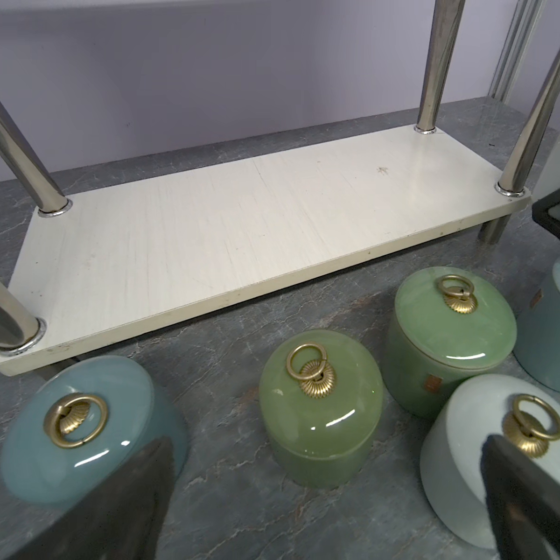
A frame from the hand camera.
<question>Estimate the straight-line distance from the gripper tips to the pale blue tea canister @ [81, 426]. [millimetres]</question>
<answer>144</answer>
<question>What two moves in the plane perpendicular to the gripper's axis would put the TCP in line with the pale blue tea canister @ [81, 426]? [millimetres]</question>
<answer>left 125 and down 52</answer>
